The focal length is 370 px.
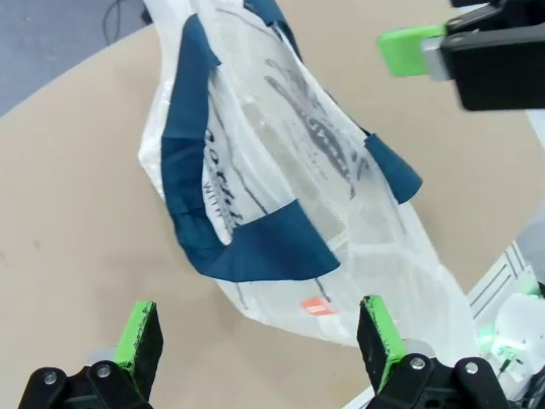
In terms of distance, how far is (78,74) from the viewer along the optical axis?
438 millimetres

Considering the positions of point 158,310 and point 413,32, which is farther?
point 158,310

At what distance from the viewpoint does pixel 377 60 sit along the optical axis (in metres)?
0.53

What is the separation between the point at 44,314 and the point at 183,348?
186 mm

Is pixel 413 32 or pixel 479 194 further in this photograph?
pixel 479 194

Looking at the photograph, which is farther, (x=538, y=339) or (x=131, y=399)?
(x=538, y=339)

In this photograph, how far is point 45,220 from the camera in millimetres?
404

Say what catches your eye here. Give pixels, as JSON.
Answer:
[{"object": "bag", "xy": [286, 174]}]

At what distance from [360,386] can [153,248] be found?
33.1cm

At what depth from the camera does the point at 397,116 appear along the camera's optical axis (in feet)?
1.70

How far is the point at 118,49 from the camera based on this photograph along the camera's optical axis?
454 millimetres

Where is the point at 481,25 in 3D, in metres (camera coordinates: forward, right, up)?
(0.109, 0.077, 0.067)

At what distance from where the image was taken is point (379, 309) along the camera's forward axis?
5.05 inches

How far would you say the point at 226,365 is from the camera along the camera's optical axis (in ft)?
1.39

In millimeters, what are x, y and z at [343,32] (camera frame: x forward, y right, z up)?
(522, 109, 267)

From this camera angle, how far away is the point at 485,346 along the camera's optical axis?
2.100 feet

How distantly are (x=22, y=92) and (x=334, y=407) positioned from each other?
1584 mm

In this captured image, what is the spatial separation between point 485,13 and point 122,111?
43.7 cm
